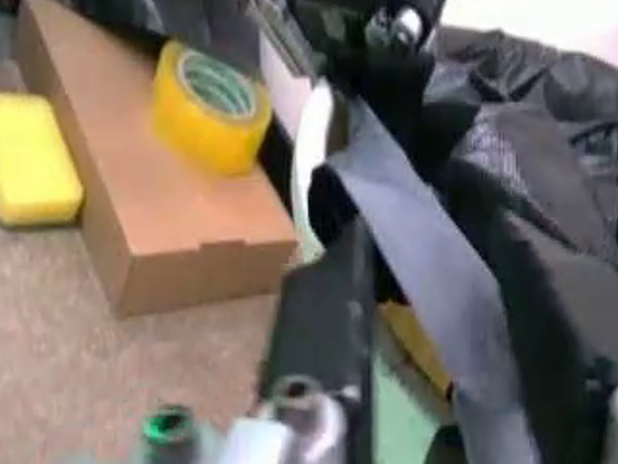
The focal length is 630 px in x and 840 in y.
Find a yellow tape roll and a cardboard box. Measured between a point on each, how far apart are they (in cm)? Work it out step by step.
Yellow tape roll: pixel (212, 114), depth ≈ 61.9 cm
Cardboard box: pixel (178, 233), depth ≈ 56.7 cm
Difference across the image ≈ 9.1 cm
Depth difference = 61.9 - 56.7 = 5.2 cm
Straight-line distance = sqrt(difference across the image^2 + depth difference^2) = sqrt(9.1^2 + 5.2^2) = 10.5 cm
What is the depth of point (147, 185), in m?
0.580
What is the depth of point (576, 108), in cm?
30.4
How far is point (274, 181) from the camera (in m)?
0.788
